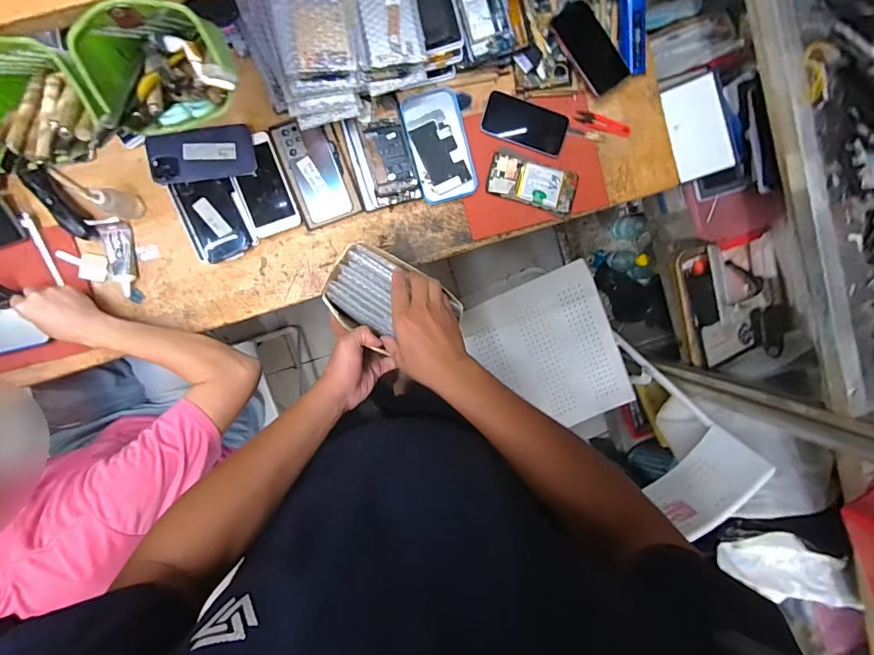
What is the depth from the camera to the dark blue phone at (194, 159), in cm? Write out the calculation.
Opposite edges: (148, 163), (253, 147)
Actual span across the view ≈ 16.7 cm
Span in the image = √((253 − 148)² + (163 − 147)²) = 106 px
Focal length ≈ 430 px
Distance from the camera = focal length × actual span / span in the image = 430 × 16.7 / 106 = 67.7 cm
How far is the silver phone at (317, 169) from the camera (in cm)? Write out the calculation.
Opposite edges: (294, 122), (333, 222)
Actual span across the view ≈ 17.6 cm
Span in the image = √((333 − 294)² + (222 − 122)²) = 107 px
Distance from the camera = focal length × actual span / span in the image = 430 × 17.6 / 107 = 70.7 cm
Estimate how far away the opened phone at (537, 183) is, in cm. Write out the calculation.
Opposite edges: (490, 169), (575, 196)
Actual span across the view ≈ 15.3 cm
Span in the image = √((575 − 490)² + (196 − 169)²) = 89 px
Distance from the camera = focal length × actual span / span in the image = 430 × 15.3 / 89 = 73.9 cm
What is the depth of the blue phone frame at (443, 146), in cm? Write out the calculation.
Opposite edges: (425, 91), (454, 200)
Actual span across the view ≈ 18.9 cm
Span in the image = √((454 − 425)² + (200 − 91)²) = 113 px
Distance from the camera = focal length × actual span / span in the image = 430 × 18.9 / 113 = 71.9 cm
